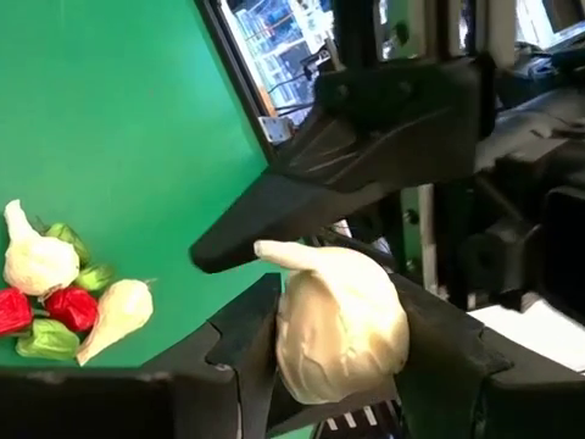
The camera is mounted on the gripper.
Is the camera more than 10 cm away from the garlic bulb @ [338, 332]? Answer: no
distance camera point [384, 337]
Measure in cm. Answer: 8.8
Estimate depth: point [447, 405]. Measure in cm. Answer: 6.8
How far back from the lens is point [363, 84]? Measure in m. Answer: 0.127
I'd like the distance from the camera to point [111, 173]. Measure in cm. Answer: 37.8
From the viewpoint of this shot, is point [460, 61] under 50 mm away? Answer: no
